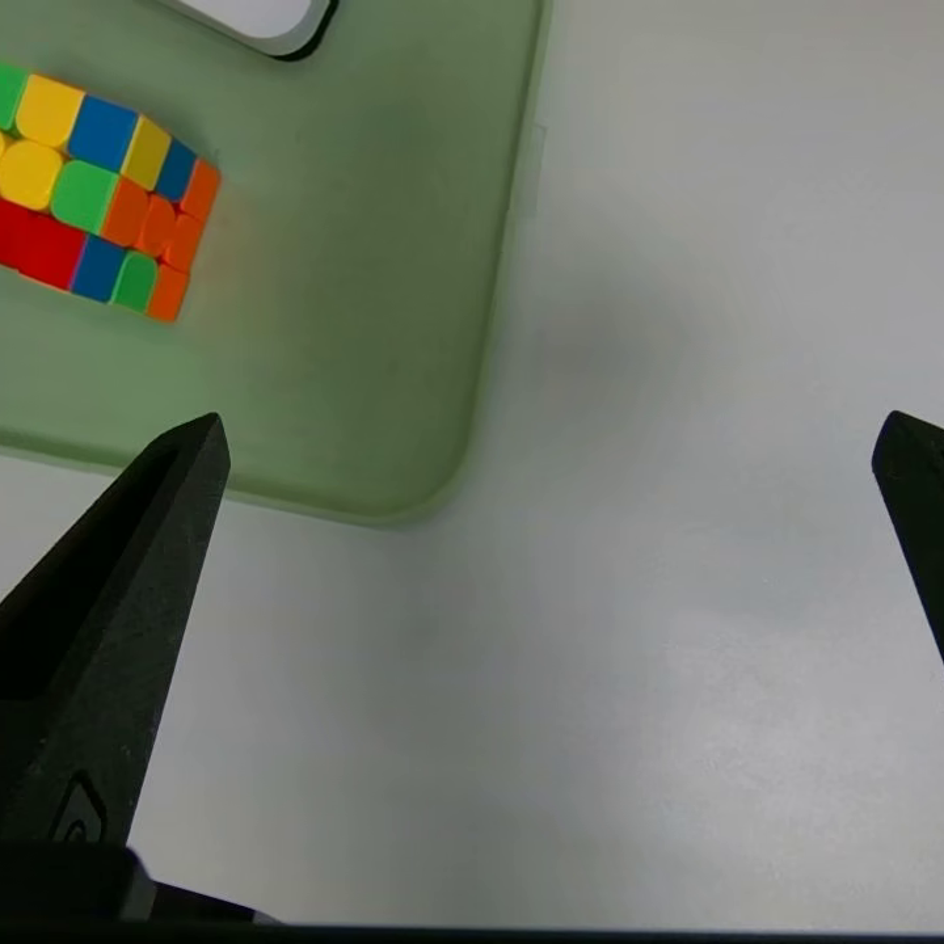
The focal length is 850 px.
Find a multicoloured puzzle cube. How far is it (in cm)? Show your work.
Location: (75, 194)
Edges: (42, 281), (109, 103)
Span in pixels = sqrt((109 - 42)**2 + (281 - 103)**2) = 190 px
Actual span ~ 5.4 cm
Depth = focal length * actual span / span in pixels = 850 * 5.4 / 190 = 24.2 cm
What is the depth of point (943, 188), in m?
0.26
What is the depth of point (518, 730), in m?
0.28
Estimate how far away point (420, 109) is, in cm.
28.1
